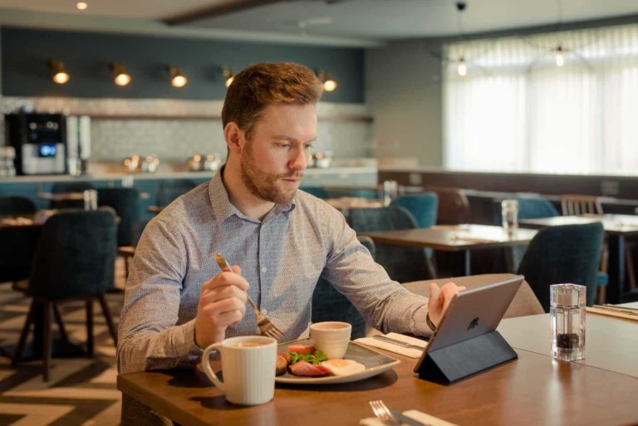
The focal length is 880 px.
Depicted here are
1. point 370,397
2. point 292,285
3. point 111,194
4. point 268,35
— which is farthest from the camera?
point 268,35

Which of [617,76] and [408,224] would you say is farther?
[617,76]

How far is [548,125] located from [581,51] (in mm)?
992

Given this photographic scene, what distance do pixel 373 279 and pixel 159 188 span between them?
6.16m

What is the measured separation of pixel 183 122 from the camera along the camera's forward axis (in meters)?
12.0

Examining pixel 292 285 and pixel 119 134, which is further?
pixel 119 134

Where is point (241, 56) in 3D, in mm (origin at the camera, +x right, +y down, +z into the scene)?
(-1109, -2230, 12500)

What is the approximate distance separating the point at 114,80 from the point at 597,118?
611 centimetres

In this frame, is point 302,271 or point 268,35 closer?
point 302,271

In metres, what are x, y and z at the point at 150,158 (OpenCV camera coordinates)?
(-2.17, -0.71, 11.28)

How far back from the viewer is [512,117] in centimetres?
1158

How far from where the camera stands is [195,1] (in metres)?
9.74

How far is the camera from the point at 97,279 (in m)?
4.92

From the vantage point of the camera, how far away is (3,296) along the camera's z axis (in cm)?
763

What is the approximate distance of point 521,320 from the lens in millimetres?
2125

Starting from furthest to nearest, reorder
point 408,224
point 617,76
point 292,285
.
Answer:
point 617,76 > point 408,224 > point 292,285

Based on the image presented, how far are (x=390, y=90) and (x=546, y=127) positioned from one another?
9.55ft

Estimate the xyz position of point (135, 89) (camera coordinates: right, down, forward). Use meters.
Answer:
(-2.42, -1.63, 11.55)

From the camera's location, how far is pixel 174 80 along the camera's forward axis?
1163 centimetres

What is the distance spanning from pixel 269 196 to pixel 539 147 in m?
9.80

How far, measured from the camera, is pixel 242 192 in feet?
6.63

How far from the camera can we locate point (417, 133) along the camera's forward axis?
12.9 meters

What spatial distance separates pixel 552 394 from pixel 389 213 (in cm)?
340
